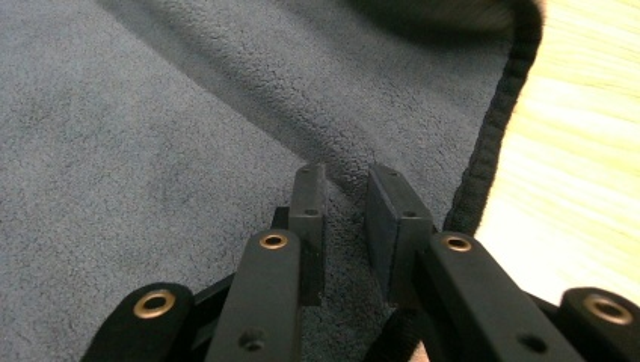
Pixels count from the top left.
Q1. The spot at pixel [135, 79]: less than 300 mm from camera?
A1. Yes

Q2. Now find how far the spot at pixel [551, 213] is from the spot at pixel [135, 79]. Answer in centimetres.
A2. 19.9 cm

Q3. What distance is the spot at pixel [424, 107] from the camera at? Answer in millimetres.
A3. 154 mm

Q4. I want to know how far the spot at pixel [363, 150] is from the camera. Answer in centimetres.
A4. 13.4 cm

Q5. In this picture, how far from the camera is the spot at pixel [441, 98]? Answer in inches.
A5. 6.2 in

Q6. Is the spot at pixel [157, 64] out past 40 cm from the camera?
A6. No

